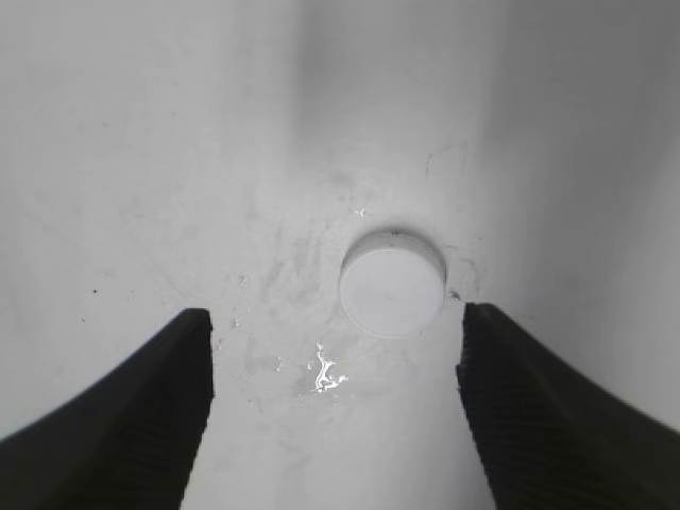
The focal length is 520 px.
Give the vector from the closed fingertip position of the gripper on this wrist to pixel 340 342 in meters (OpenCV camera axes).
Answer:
(0.000, 0.018, 0.092)

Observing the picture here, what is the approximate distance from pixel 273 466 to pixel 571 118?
0.196 m

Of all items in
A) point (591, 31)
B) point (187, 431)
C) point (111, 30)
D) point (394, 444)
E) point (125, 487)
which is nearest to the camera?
point (125, 487)

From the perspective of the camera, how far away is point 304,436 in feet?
0.773

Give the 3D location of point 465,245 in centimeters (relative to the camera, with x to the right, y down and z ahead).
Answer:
(4.4, 0.4, 18.8)

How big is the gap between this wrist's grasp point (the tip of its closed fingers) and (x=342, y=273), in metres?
0.072

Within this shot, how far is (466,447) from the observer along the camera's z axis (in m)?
0.224

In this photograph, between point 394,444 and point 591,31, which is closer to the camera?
point 591,31

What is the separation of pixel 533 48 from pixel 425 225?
6.6 centimetres

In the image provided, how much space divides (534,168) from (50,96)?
0.563 ft

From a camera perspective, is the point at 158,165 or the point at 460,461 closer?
the point at 158,165

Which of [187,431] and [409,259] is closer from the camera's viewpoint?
[187,431]

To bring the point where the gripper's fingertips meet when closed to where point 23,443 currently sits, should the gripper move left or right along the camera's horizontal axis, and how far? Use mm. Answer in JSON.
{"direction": "left", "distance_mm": 41}

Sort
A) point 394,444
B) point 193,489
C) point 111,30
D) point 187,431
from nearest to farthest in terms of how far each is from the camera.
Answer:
point 187,431, point 111,30, point 394,444, point 193,489

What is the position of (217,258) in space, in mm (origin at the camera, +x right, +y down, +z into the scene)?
(-50, 9, 206)

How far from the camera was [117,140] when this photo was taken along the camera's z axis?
0.631 feet

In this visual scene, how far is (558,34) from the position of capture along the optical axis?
0.156 meters

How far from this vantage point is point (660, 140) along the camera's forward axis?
6.44 inches

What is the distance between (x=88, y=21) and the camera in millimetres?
176

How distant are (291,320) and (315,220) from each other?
4.6 centimetres

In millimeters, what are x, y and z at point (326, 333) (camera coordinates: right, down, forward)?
(-7, 40, 212)

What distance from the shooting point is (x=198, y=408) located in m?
0.110

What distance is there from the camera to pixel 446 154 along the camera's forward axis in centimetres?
17.6

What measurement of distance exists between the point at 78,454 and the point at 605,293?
175 mm

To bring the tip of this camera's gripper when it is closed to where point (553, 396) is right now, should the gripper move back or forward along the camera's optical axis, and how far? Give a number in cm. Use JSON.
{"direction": "back", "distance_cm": 4.0}

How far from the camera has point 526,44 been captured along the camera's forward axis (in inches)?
6.25

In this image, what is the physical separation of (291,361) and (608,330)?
0.123 m
